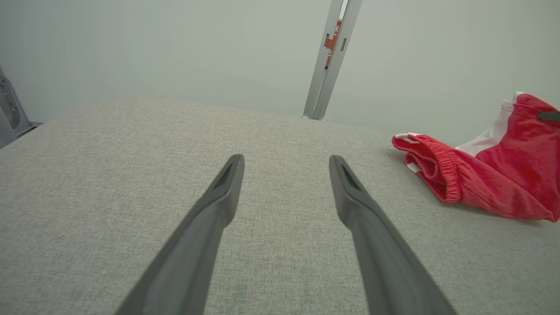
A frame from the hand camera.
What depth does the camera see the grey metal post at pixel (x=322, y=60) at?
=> About 65.1 cm.
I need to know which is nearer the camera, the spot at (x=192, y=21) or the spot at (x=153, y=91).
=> The spot at (x=192, y=21).
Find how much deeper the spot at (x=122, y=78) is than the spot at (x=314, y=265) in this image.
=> About 47.4 cm.
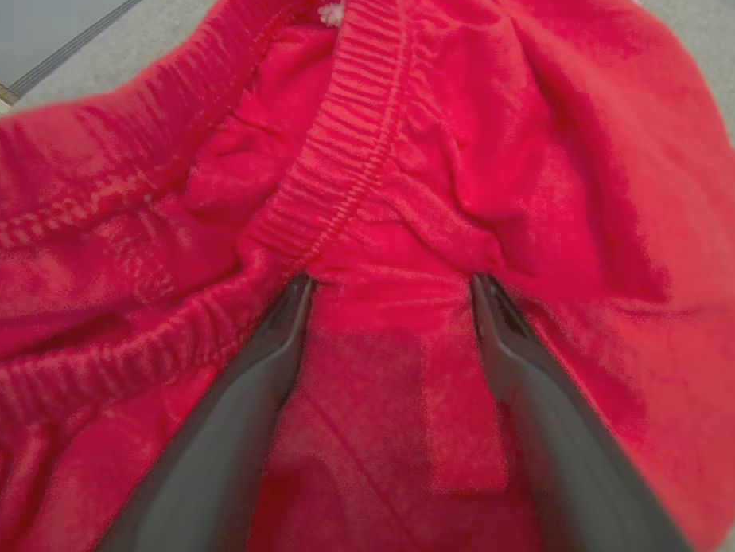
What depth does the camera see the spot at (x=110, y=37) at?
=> About 11.5 cm.
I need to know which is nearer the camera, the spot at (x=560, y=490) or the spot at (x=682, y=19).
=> The spot at (x=560, y=490).
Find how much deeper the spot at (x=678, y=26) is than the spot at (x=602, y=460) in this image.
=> About 4.8 cm.
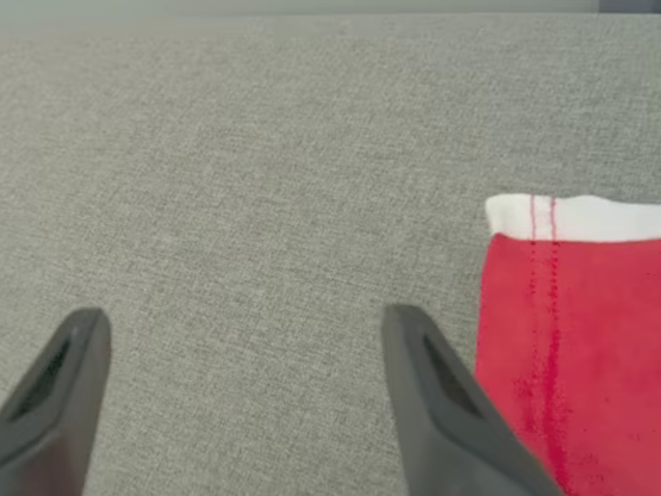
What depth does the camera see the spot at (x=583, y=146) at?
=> About 25.8 cm.
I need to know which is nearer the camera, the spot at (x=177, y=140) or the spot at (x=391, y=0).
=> The spot at (x=177, y=140).
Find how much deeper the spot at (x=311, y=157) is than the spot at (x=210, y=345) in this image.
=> About 4.1 cm.
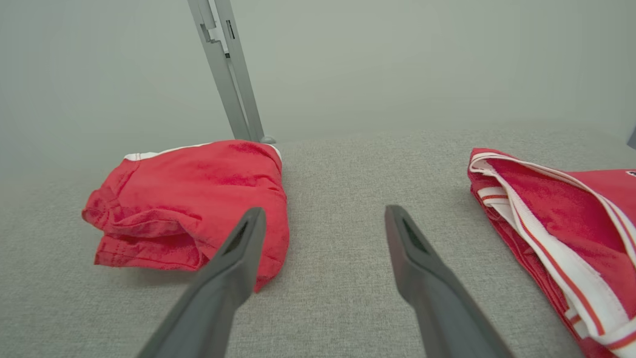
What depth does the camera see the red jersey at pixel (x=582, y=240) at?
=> About 20.0 cm.
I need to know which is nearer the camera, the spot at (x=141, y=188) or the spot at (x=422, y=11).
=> The spot at (x=141, y=188).
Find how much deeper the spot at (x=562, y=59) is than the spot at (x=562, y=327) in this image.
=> About 46.3 cm.
